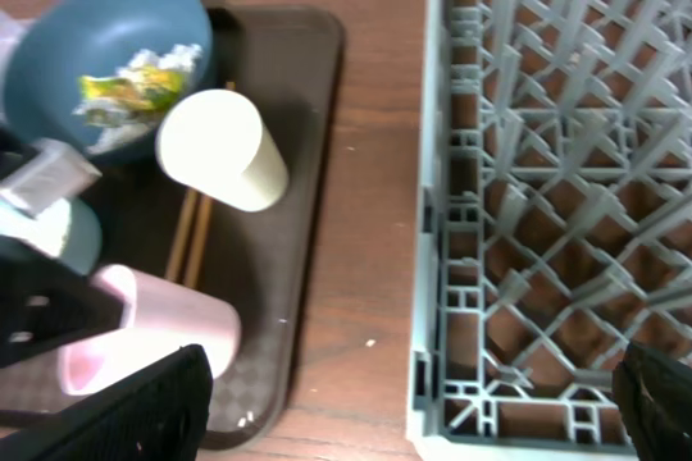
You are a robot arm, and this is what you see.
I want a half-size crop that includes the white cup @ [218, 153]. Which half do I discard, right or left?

right

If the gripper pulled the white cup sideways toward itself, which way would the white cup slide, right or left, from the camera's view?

right

